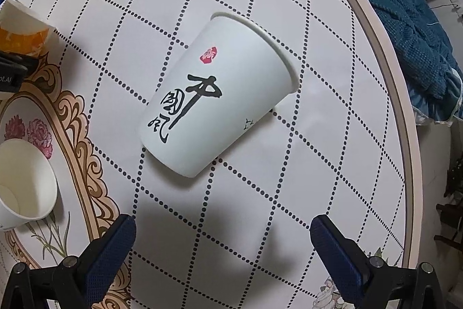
Edge to edge, the white cup at x=232, y=73 spans 59 mm.
Between the white cup at x=232, y=73 and the dotted-grid cloth at x=230, y=285, the more distant from the lens is the dotted-grid cloth.
The white cup at x=232, y=73 and the dotted-grid cloth at x=230, y=285 are 188 mm apart.
